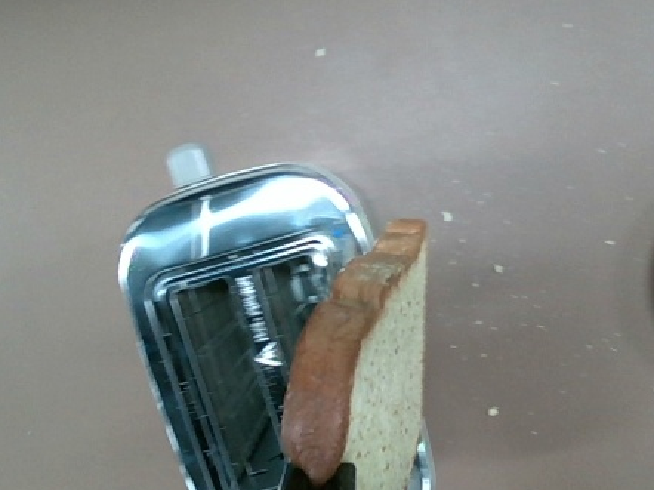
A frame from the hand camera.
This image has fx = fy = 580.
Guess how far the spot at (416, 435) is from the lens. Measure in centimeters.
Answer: Estimated at 20.7 centimeters.
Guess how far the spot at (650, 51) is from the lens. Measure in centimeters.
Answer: Estimated at 47.6 centimeters.
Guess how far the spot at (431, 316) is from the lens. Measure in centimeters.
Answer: Estimated at 51.1 centimeters.
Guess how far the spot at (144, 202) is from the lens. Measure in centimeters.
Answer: Estimated at 52.2 centimeters.
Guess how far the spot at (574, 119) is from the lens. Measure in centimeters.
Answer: Estimated at 48.6 centimeters.
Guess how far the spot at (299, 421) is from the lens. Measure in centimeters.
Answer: Estimated at 14.7 centimeters.
